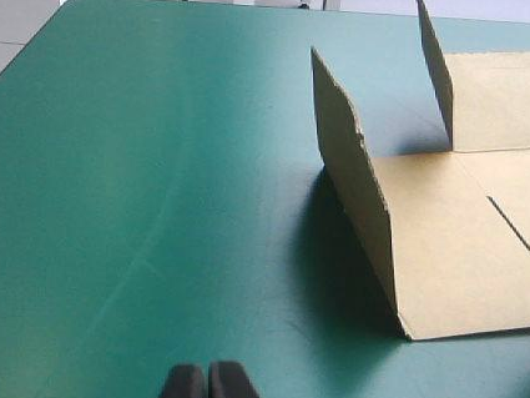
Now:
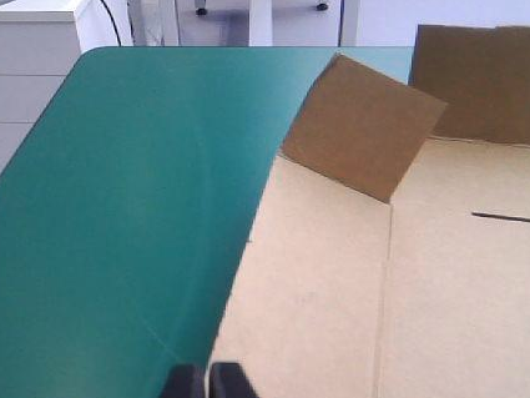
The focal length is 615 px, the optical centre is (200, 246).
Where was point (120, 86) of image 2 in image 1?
[103, 30]
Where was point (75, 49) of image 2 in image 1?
hidden
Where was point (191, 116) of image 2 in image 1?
[174, 60]
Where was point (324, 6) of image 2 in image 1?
[306, 6]
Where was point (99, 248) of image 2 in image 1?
[75, 169]
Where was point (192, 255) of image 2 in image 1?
[170, 179]
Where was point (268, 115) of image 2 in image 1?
[252, 64]
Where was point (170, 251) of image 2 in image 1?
[148, 175]
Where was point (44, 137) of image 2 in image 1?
[23, 69]
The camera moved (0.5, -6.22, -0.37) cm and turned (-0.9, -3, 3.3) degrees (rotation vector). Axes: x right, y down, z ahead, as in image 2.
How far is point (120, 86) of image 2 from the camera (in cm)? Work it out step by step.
In image 1: (103, 30)
Lens distortion: small
Corrected for the turn = (103, 30) rotated by (0.9, 3, -3.3) degrees = (123, 26)
Disparity in y = 26 - 86 = -60 px
Pixels from centre = 26 - 246 = -220 px
Depth = (focal length × move down - pixels from centre × move ahead) / disparity = (615 × (-6.22) - (-220) × (-0.37)) / (-60) = (-3825.3 - 81.4) / (-60) = -3906.7 / (-60) = 65.1 cm
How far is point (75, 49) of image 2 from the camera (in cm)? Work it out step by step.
In image 1: hidden, so can't triangulate
Estimated depth ≈ 132.9 cm
